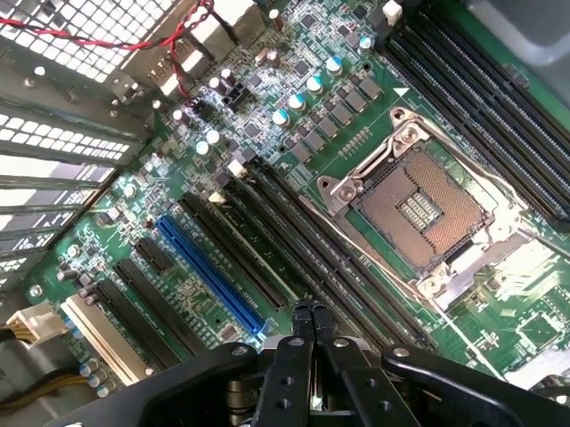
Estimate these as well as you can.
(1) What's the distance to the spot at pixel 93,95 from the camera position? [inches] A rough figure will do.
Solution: Roughly 7 inches
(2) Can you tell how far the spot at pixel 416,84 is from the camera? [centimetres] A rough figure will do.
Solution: Roughly 19 centimetres
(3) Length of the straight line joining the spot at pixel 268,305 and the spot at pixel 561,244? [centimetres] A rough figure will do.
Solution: Roughly 16 centimetres
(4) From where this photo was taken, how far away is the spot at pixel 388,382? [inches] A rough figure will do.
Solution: Roughly 3 inches
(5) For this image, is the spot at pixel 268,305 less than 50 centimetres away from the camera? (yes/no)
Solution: Yes
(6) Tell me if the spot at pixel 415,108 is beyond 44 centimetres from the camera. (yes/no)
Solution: No
